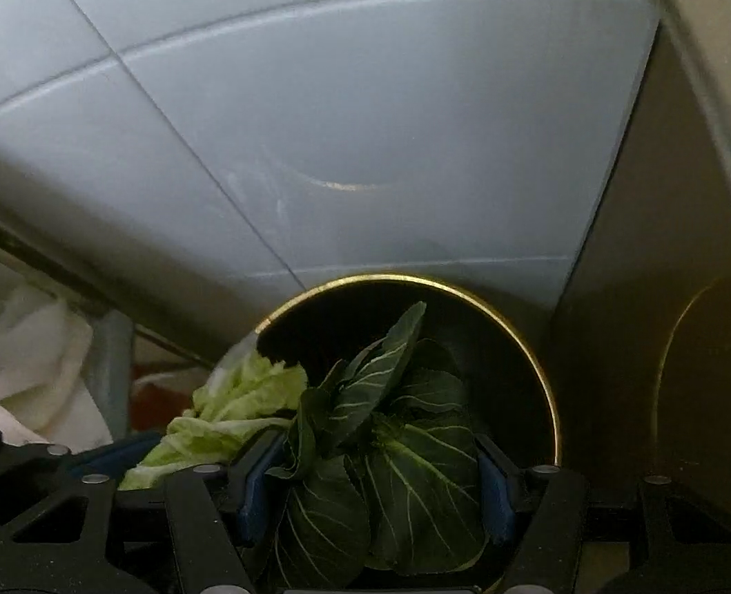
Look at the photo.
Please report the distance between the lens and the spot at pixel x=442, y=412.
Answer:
~12.8 centimeters
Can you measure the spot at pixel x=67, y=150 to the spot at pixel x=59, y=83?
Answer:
~5.9 centimeters
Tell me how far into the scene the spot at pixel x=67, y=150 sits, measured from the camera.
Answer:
~26.0 centimeters
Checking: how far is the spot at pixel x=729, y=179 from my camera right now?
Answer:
~11.6 centimeters
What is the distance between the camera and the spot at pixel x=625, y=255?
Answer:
~25.3 centimeters
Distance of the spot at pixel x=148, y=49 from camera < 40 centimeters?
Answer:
yes
